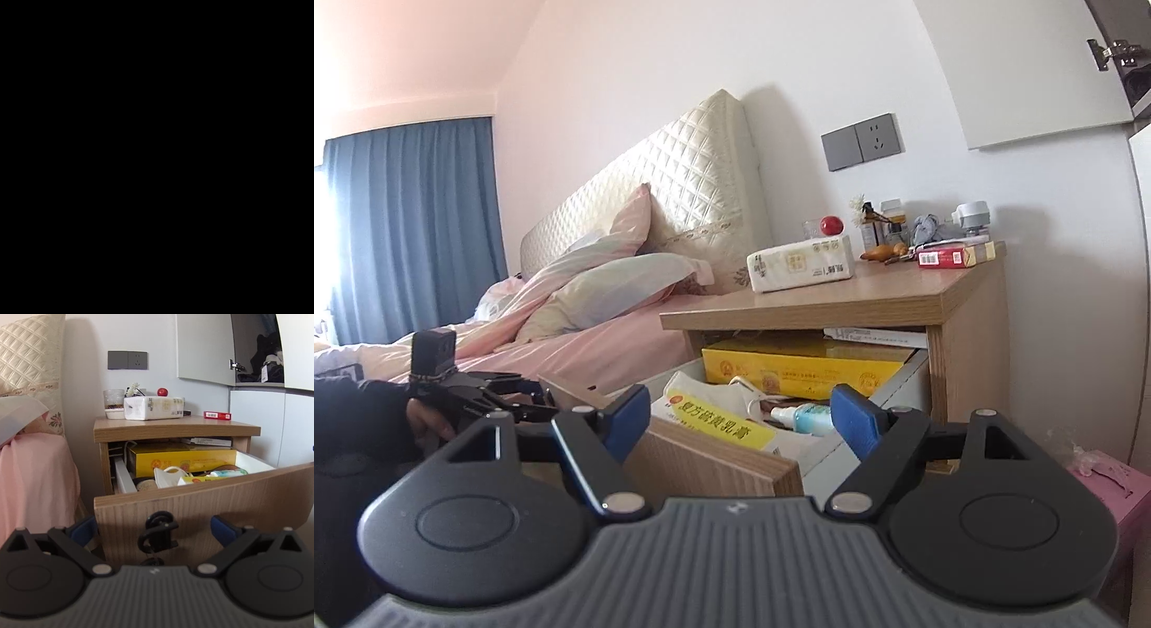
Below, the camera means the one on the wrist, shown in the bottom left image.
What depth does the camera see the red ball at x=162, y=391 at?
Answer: roughly 47 centimetres
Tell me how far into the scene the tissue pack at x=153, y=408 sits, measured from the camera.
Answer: roughly 40 centimetres
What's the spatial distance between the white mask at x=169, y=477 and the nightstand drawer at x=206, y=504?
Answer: roughly 17 centimetres
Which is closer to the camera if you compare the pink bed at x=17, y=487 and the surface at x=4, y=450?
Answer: the pink bed at x=17, y=487
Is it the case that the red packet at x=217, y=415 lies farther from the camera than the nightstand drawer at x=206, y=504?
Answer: yes
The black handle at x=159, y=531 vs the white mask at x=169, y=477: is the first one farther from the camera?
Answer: no
